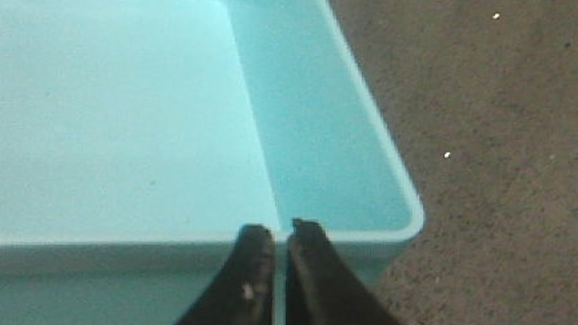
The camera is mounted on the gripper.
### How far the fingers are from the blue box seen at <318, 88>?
around 19.9 cm

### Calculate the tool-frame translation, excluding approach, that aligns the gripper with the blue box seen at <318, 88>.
right by 2.1 cm and down by 2.5 cm

